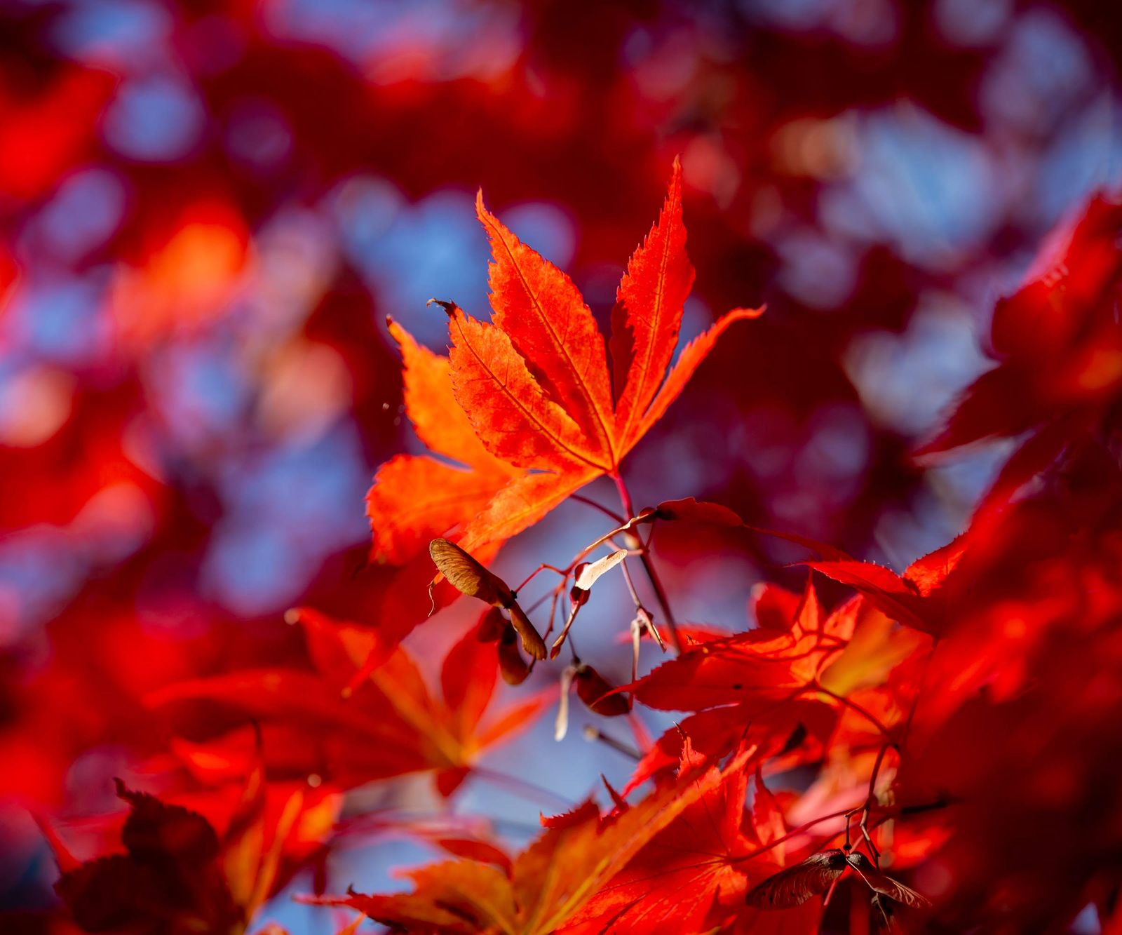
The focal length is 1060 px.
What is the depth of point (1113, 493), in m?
0.178
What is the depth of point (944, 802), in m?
0.165
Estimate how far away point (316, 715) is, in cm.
19.9
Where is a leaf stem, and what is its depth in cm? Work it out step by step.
Location: (650, 570)
Edge pixels: (616, 474), (679, 654)
Apparent size = √((679 - 616)² + (654 - 474)²) = 191 px
Physical size ≈ 3.0 cm
Depth = focal length · physical size / apparent size = 1060 · 3.0 / 191 = 16.6 cm
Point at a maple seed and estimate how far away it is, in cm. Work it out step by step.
Location: (485, 589)
Edge pixels: (432, 540), (544, 647)
Apparent size = √((544 - 432)² + (647 - 540)²) = 155 px
Physical size ≈ 2.1 cm
Depth = focal length · physical size / apparent size = 1060 · 2.1 / 155 = 14.4 cm
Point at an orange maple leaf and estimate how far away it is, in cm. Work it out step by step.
Location: (543, 868)
Edge pixels: (318, 901), (742, 770)
Apparent size = √((742 - 318)² + (901 - 770)²) = 444 px
Physical size ≈ 6.3 cm
Depth = focal length · physical size / apparent size = 1060 · 6.3 / 444 = 15.0 cm
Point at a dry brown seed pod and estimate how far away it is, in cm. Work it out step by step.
Location: (799, 881)
Edge pixels: (749, 905), (845, 858)
Apparent size = √((845 - 749)² + (905 - 858)²) = 107 px
Physical size ≈ 1.4 cm
Depth = focal length · physical size / apparent size = 1060 · 1.4 / 107 = 13.9 cm
